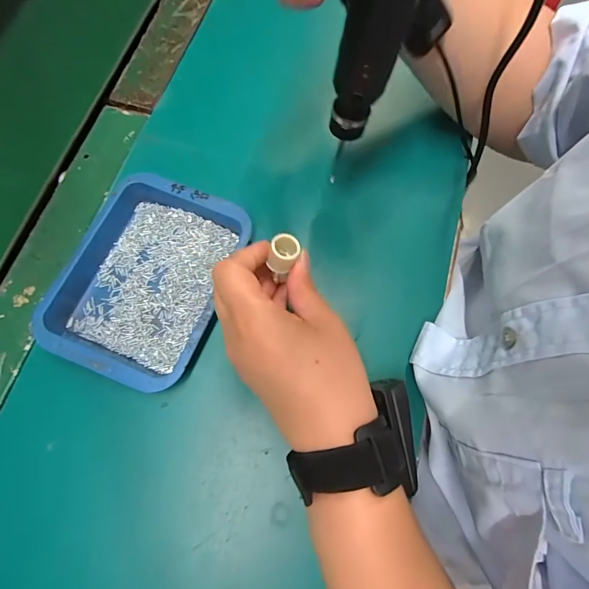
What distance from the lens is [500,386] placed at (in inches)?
7.87

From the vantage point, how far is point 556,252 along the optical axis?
7.60 inches

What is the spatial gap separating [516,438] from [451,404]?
0.164 feet

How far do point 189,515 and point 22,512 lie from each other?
22.4cm

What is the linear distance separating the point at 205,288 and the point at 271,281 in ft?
0.217

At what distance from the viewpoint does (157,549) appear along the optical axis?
519 mm

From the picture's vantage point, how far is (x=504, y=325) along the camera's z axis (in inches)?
8.19

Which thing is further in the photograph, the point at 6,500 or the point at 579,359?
the point at 6,500

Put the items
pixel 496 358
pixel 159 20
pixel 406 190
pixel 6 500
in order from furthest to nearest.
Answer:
pixel 6 500 > pixel 159 20 > pixel 406 190 > pixel 496 358

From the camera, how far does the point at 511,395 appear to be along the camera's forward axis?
0.620 ft

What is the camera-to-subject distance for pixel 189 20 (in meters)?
0.387

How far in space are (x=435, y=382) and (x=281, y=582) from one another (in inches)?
16.34

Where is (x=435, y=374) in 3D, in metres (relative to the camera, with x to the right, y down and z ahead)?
(0.097, 0.055, 0.251)

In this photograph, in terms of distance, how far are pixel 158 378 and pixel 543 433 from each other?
8.96 inches

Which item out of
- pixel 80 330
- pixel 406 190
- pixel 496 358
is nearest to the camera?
pixel 496 358

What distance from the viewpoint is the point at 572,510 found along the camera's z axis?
14.2cm

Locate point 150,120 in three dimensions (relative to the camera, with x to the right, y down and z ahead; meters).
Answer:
(-0.139, -0.167, 0.350)

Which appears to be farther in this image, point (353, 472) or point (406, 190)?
point (406, 190)

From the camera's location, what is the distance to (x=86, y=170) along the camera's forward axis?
33.1cm

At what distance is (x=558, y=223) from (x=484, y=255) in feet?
0.260

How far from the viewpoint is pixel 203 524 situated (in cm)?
55.7

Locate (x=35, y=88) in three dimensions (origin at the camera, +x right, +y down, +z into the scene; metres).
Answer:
(-0.279, -0.222, 0.392)

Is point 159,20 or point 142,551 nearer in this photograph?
point 159,20
